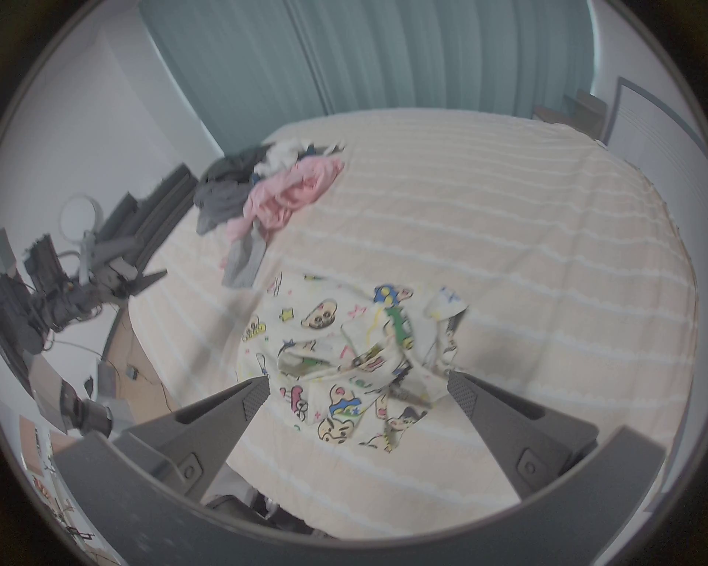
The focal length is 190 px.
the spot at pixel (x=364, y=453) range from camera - 18.6 centimetres
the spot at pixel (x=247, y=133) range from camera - 145.5 centimetres
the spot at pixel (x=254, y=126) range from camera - 136.9 centimetres
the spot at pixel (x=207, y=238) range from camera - 52.9 centimetres
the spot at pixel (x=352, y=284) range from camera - 30.9 centimetres
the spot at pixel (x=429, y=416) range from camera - 19.3 centimetres
